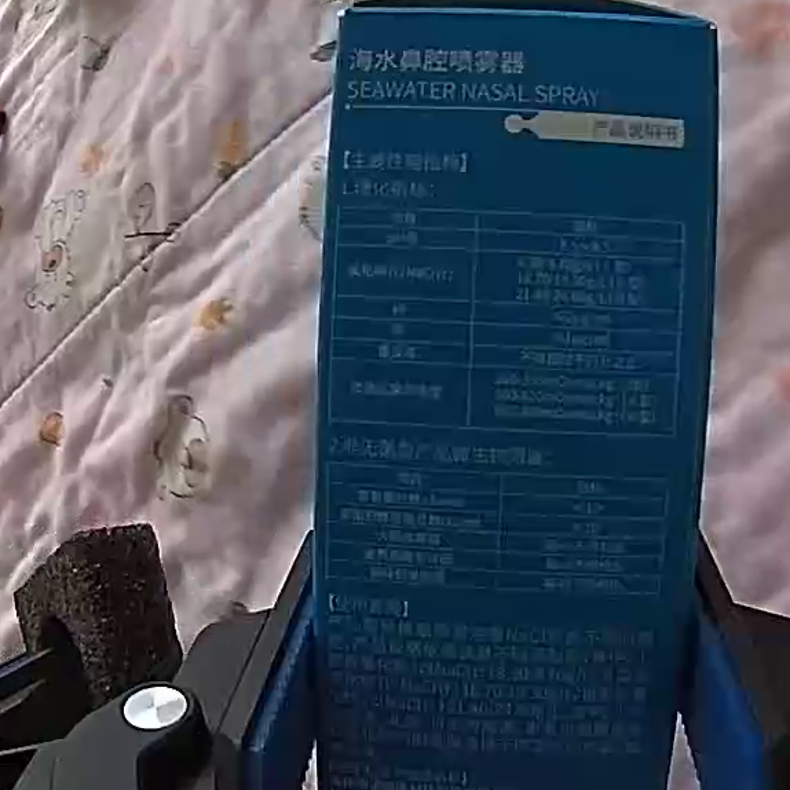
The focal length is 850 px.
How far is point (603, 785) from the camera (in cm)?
9.5
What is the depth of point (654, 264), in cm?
9.5
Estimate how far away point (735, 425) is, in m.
0.227
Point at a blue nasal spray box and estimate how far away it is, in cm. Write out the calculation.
Location: (523, 154)
Edges: (316, 547), (692, 565)
Size in the image = √((692 - 316)² + (565 - 547)²) = 376 px
Physical size ≈ 4.4 cm
Distance from the camera = focal length · physical size / size in the image = 850 · 4.4 / 376 = 9.9 cm
